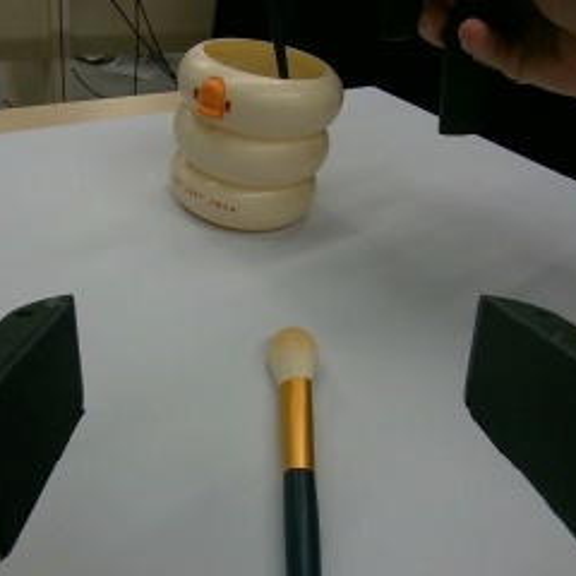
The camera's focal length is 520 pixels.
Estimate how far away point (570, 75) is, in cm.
25.9
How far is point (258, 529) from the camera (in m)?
0.192
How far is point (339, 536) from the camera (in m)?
0.195
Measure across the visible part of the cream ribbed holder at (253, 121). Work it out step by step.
Physical size: about 9.8 cm
Edge pixels: (177, 117), (328, 155)
Apparent size = sqrt((328 - 177)^2 + (155 - 117)^2) = 156 px
